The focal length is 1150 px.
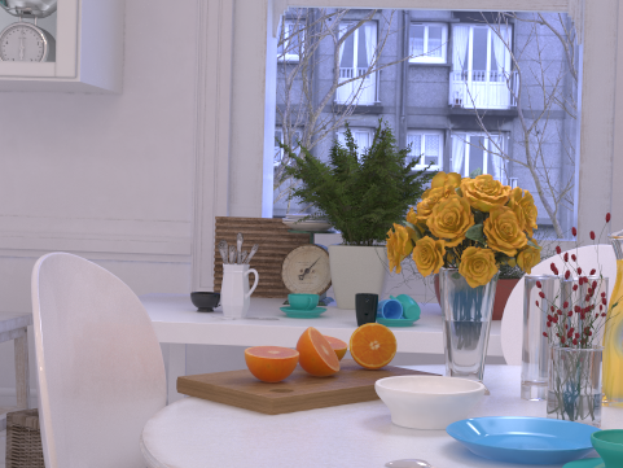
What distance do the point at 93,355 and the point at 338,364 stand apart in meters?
0.38

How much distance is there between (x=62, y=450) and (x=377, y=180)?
1733mm

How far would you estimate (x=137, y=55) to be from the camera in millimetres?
3782

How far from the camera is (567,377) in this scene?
1494mm

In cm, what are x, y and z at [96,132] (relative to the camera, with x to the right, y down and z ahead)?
(-70, -33, 381)

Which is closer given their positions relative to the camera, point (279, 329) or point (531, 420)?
point (531, 420)

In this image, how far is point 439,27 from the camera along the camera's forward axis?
22.8 ft

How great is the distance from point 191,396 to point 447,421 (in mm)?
414

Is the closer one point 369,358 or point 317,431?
point 317,431

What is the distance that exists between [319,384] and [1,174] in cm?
245

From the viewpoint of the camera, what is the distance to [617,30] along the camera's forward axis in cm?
357

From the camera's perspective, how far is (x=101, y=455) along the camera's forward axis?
1.59 m

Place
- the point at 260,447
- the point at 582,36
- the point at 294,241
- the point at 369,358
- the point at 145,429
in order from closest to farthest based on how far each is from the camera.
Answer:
the point at 260,447
the point at 145,429
the point at 369,358
the point at 294,241
the point at 582,36

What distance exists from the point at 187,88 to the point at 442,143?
11.2 feet

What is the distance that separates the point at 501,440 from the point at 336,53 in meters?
4.17

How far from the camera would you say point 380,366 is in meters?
1.81

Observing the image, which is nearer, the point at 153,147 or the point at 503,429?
the point at 503,429

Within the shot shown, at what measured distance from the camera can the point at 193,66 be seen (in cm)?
375

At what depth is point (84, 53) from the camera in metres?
3.44

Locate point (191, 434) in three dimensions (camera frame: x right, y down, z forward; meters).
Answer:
(-0.15, 0.25, 1.43)

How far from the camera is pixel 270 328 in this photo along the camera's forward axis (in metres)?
2.70

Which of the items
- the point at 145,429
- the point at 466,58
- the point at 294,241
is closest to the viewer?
the point at 145,429

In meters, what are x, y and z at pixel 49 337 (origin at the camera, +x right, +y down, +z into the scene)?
(-0.32, 0.13, 1.46)
